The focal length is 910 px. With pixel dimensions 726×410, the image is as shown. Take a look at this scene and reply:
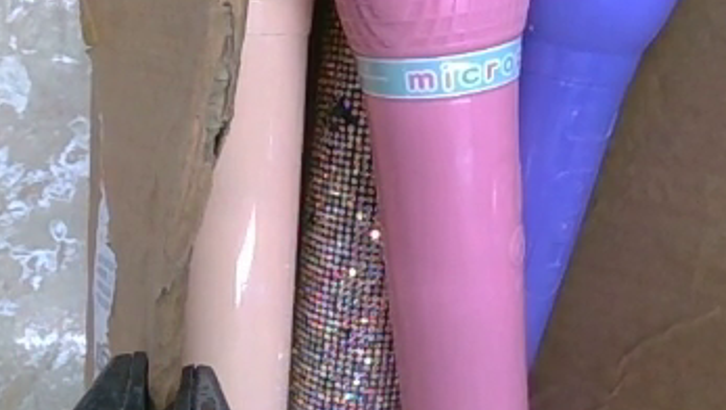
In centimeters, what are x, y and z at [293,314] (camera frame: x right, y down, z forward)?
(-1.9, 3.0, 24.4)

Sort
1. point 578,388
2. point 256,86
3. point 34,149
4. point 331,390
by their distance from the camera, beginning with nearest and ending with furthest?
point 256,86 → point 331,390 → point 578,388 → point 34,149

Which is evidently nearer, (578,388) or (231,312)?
(231,312)

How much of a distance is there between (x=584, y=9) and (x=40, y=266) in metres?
0.202

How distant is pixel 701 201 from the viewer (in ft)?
0.785

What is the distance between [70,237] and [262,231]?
124 mm

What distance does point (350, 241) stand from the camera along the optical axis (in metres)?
0.235

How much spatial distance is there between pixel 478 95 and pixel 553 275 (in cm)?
7.0

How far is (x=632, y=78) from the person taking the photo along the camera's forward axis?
0.251m

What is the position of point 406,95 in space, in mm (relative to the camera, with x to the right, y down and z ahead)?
(9, -24, 205)

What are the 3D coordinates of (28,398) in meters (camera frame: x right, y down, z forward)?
(-0.126, 0.073, 0.323)

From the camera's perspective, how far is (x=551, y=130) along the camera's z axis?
23.5 cm

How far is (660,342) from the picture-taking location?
9.77 inches

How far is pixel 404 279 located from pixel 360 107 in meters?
0.043

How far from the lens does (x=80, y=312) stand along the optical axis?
0.319 meters

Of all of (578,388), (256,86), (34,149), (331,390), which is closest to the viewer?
(256,86)

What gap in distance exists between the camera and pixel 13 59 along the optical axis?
0.976 ft

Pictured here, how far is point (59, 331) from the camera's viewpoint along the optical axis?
319 mm

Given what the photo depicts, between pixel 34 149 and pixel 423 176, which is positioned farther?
pixel 34 149

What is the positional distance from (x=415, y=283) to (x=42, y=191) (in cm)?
15.3

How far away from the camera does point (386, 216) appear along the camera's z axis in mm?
223

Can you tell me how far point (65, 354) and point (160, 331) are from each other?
0.216 m

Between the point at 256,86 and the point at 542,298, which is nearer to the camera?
the point at 256,86
